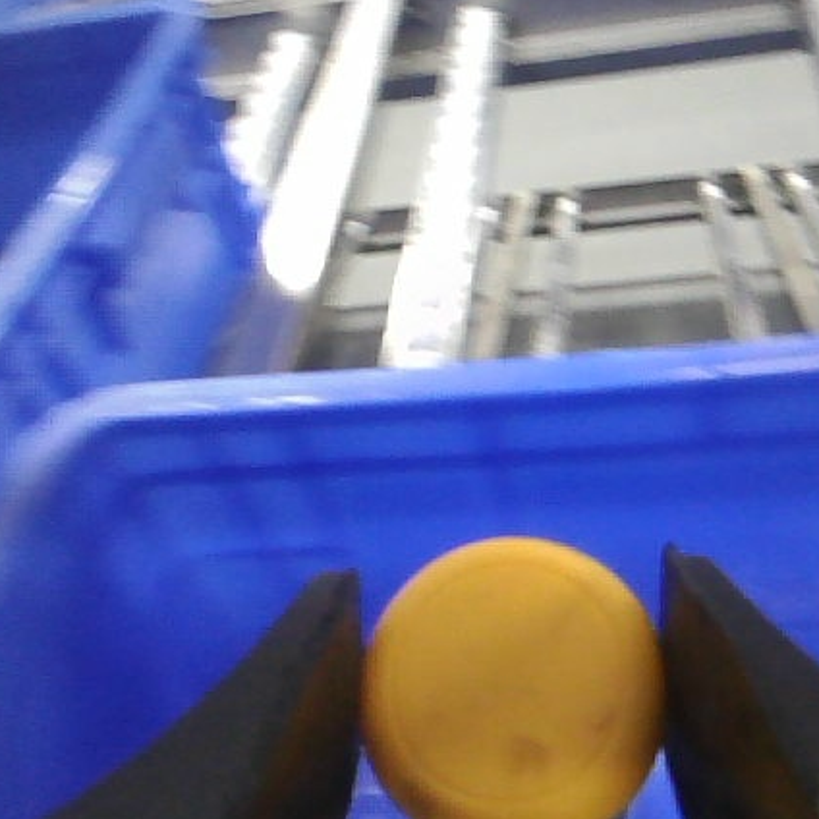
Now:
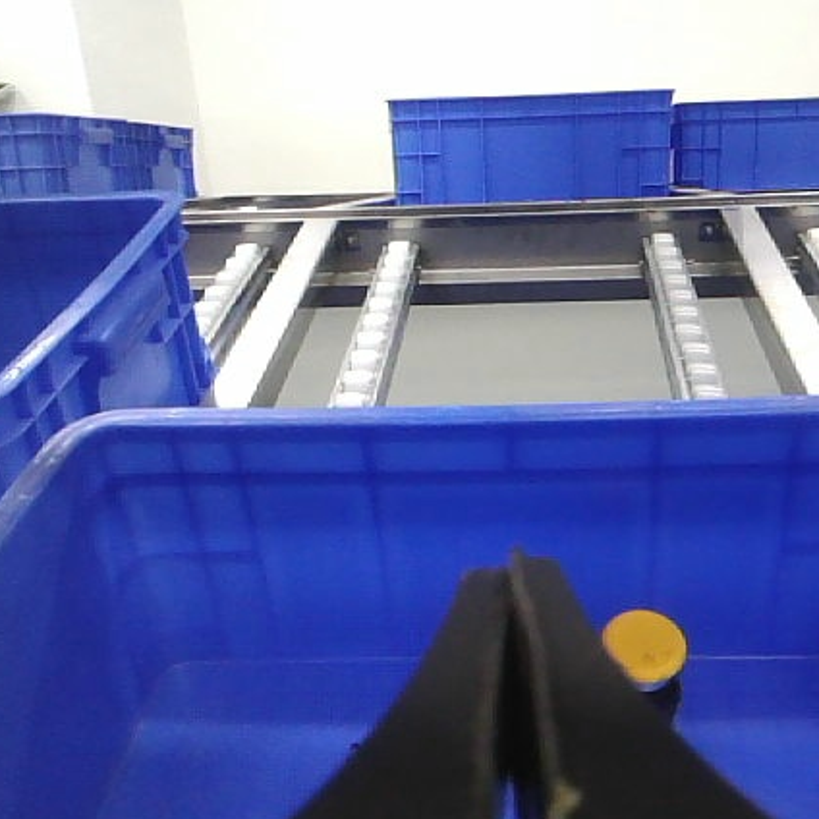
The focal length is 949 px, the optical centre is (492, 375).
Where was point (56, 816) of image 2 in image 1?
out of view
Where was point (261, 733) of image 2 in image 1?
hidden
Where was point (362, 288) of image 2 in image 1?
[439, 78]
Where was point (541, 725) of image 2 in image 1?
on the gripper
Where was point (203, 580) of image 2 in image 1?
[276, 577]
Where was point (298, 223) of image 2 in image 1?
[349, 2]
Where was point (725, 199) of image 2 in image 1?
out of view
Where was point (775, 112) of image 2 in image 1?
out of view
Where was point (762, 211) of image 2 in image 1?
out of view
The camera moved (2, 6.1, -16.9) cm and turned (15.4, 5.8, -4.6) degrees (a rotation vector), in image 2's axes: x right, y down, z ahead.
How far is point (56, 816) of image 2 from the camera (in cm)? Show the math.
Same point in image 1: out of view, so can't triangulate
Estimated depth ≈ 41.9 cm
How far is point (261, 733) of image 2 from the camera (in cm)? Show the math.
Same point in image 1: hidden, so can't triangulate
Estimated depth ≈ 49.4 cm
